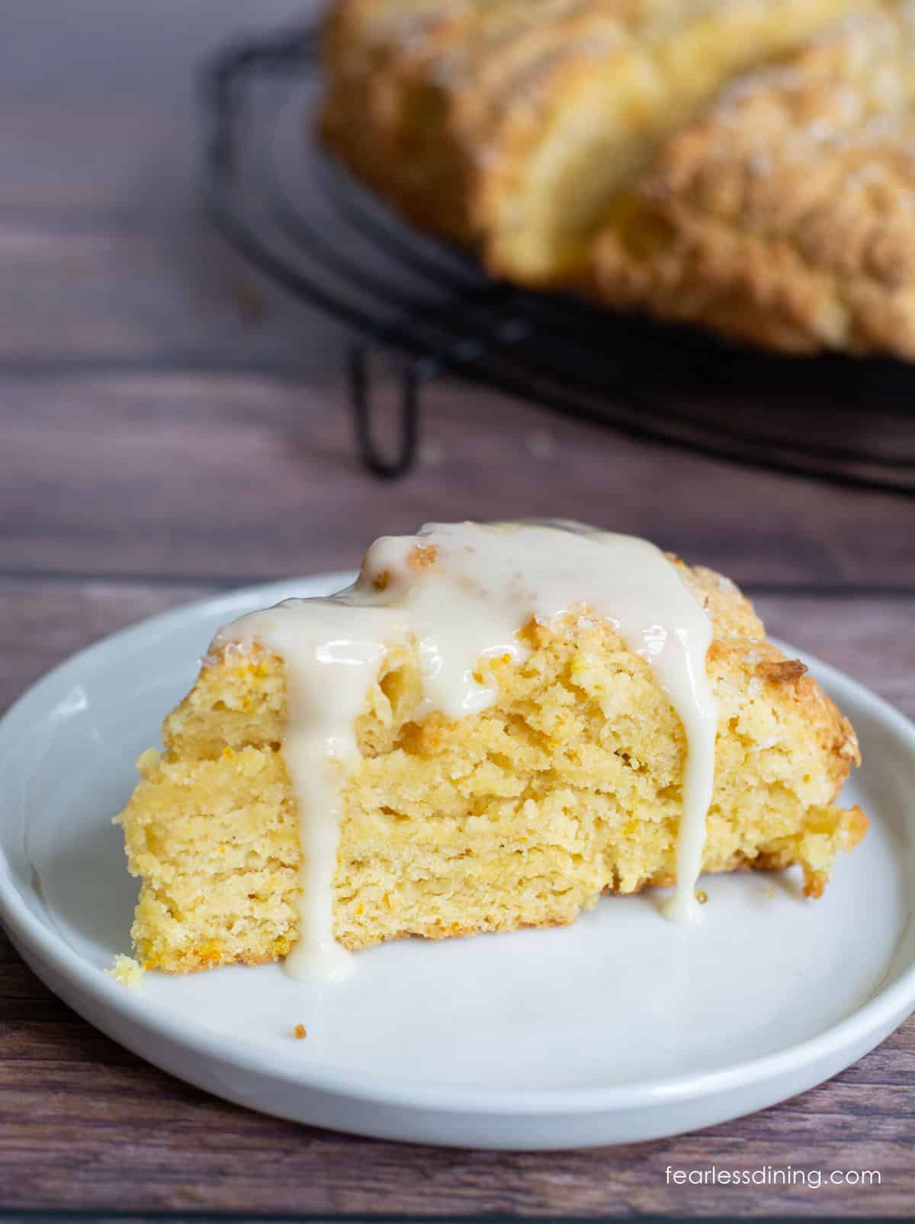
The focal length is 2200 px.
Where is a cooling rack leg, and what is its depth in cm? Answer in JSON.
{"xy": [404, 419], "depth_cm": 46.7}
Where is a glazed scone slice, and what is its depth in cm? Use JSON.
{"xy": [482, 787], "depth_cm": 29.9}
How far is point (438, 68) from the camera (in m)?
0.500
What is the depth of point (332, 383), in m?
0.512
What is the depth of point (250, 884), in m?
0.296
